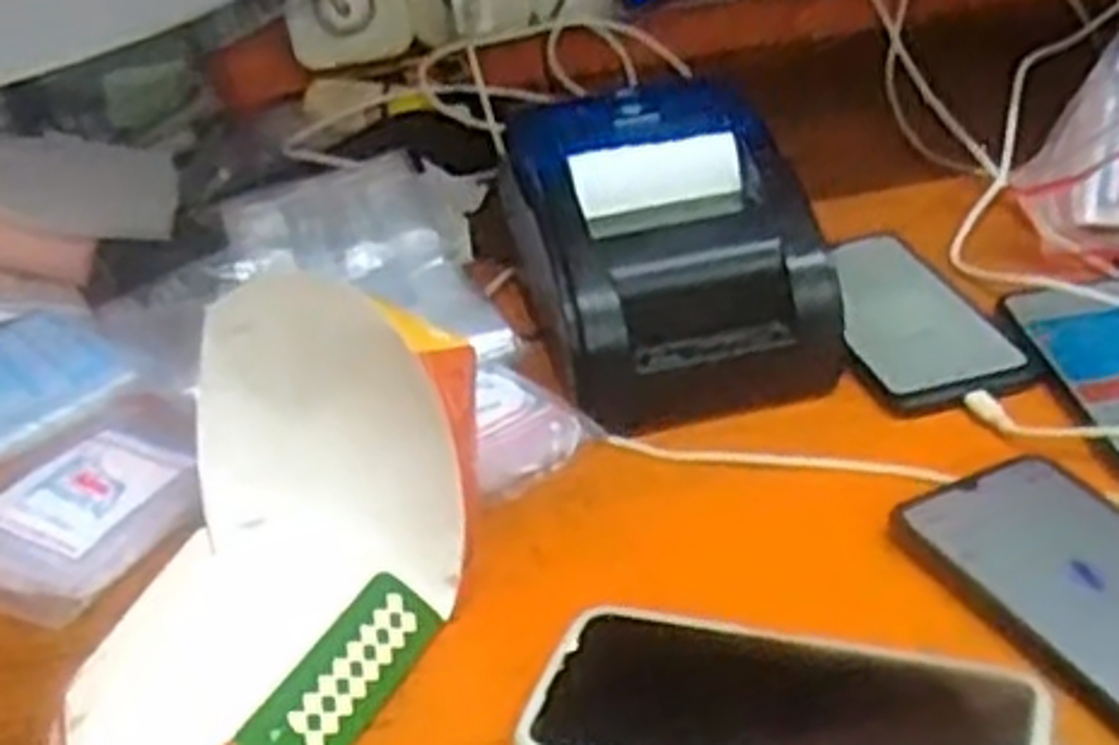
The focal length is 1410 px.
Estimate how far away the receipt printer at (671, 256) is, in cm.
67.7
